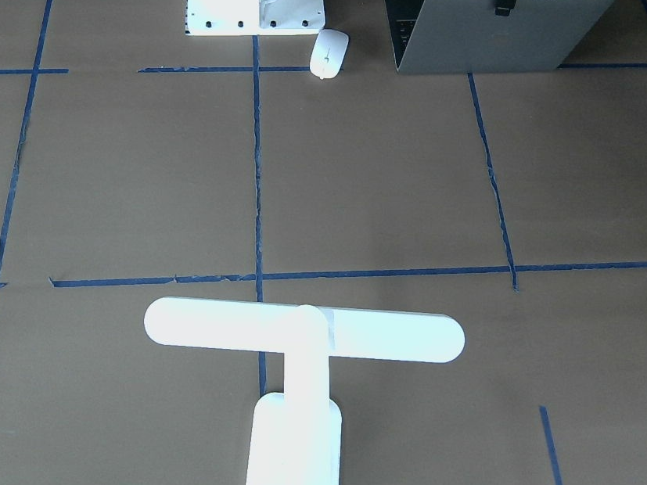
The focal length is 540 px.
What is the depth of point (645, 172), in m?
0.95
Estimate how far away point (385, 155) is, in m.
0.93
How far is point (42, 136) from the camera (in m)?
0.92
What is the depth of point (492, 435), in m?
0.75
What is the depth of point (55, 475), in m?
0.71
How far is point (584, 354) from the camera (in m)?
0.81
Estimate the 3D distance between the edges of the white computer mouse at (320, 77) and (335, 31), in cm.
10.7
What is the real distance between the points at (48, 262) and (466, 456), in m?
0.67
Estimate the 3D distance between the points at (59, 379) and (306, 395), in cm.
48.1
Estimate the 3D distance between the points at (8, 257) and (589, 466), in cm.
89.7
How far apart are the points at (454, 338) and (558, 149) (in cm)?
63.5
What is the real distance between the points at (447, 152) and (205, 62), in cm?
47.1
